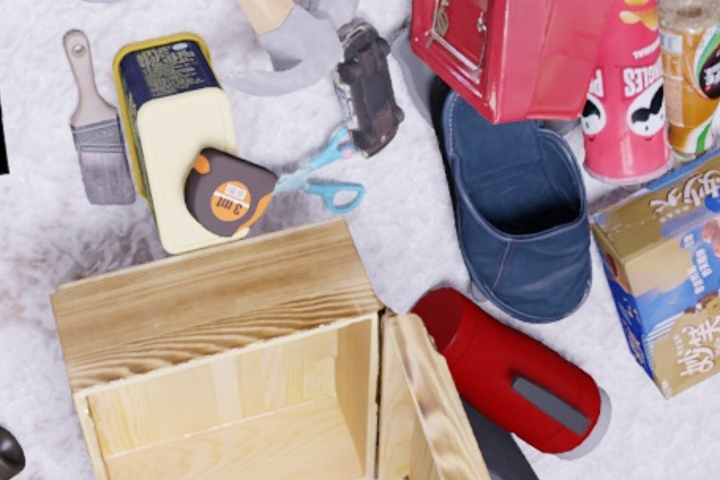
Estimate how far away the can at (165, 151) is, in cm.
108.5
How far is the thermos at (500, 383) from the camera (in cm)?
127.1
